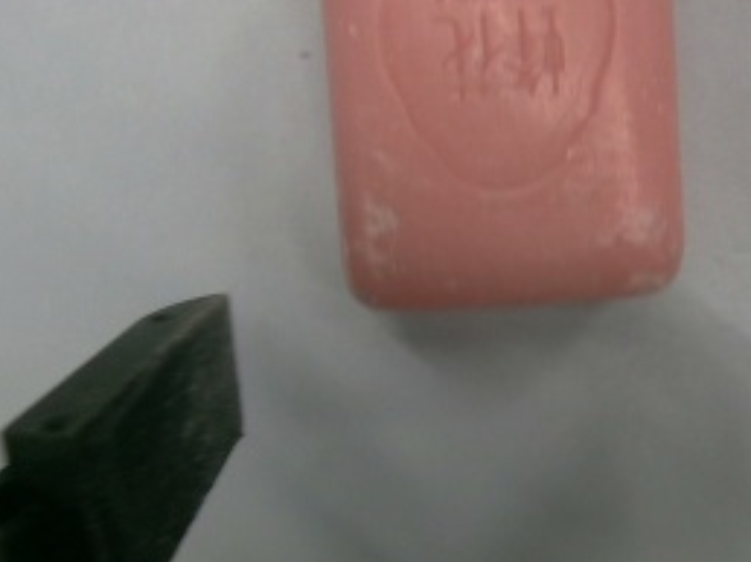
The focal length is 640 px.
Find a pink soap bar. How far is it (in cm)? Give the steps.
Location: (510, 120)
Edges: (336, 130), (676, 111)
Size in the image = √((676 − 336)² + (130 − 111)²) = 341 px
Actual size ≈ 4.9 cm
Distance = focal length × actual size / size in the image = 640 × 4.9 / 341 = 9.2 cm
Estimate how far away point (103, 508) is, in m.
0.062
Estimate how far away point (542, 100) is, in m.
0.089
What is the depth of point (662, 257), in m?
0.091
